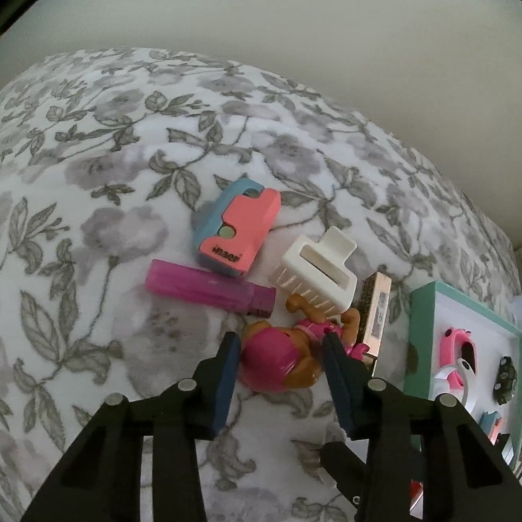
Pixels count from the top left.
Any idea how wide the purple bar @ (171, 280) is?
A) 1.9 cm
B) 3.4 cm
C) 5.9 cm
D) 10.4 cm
A
